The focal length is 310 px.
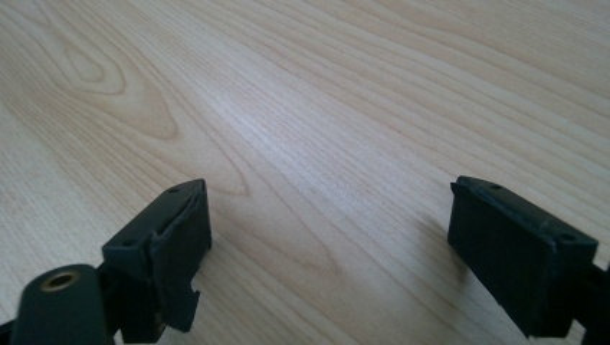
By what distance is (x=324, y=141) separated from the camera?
12.6 cm

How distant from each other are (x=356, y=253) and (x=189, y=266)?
0.180ft

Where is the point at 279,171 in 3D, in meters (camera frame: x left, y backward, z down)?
(0.009, -0.120, 0.000)

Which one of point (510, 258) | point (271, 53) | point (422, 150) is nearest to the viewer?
point (510, 258)

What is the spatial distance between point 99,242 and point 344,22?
0.146 m

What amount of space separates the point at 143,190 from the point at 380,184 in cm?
8.9

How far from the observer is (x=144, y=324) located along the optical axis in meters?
0.061

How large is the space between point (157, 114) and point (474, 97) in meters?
0.138

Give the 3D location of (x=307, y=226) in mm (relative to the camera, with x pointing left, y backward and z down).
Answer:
(-1, -110, 19)

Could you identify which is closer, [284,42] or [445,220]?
[445,220]

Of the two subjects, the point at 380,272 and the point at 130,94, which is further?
the point at 130,94

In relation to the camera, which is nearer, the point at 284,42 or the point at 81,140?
the point at 81,140

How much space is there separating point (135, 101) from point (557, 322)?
0.157 metres

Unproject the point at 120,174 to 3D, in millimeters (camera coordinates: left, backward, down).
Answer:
(70, -119, 1)

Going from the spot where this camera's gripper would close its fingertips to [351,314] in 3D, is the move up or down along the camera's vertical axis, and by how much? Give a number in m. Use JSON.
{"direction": "down", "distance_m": 0.038}

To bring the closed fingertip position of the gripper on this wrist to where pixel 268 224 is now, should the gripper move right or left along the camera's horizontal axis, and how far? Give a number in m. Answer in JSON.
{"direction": "left", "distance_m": 0.022}

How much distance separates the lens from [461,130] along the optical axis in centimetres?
12.9

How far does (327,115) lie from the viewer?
132 mm

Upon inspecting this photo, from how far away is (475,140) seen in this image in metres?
0.127

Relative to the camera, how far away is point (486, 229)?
2.98 inches

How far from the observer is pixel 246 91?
13.8cm

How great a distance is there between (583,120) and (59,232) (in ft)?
0.689

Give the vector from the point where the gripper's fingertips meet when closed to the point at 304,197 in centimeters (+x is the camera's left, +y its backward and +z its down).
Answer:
(0.9, -0.3, 0.3)

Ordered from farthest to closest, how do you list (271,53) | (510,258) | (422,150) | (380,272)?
1. (271,53)
2. (422,150)
3. (380,272)
4. (510,258)

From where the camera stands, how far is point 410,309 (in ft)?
0.322

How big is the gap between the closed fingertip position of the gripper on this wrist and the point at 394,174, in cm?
2.7

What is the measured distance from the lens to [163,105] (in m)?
0.135
